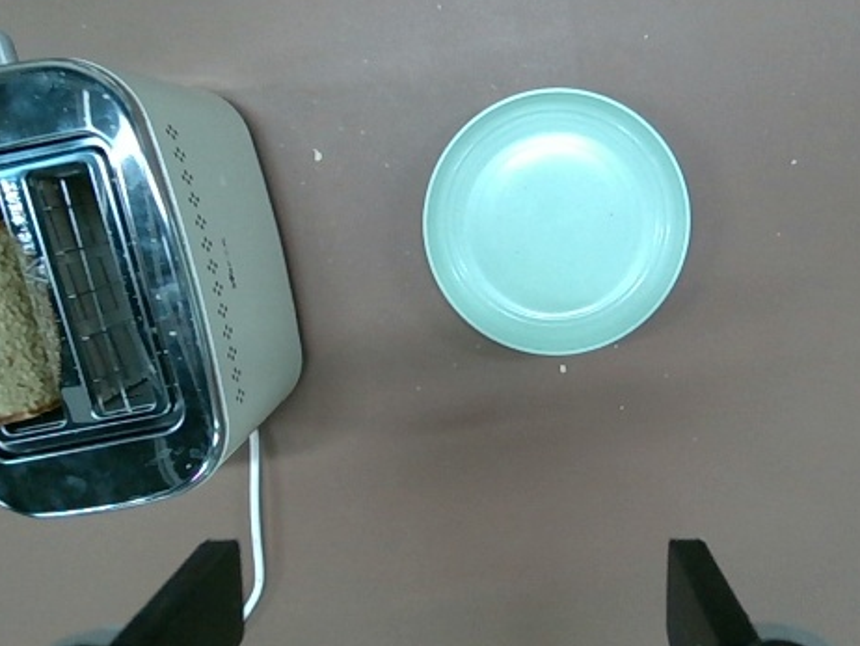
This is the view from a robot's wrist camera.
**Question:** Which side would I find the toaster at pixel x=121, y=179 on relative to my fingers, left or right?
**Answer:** Left.

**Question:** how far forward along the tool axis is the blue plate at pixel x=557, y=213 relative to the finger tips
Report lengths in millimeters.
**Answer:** 395mm.

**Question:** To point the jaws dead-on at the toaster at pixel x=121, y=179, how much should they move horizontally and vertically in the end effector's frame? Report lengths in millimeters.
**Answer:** Left 188mm, then up 97mm.

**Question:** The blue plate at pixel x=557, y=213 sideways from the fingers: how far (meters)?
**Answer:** Right 0.051m.

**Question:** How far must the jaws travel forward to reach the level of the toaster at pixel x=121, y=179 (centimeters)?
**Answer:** 21.8cm.

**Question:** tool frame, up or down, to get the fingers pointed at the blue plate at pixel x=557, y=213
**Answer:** Up.

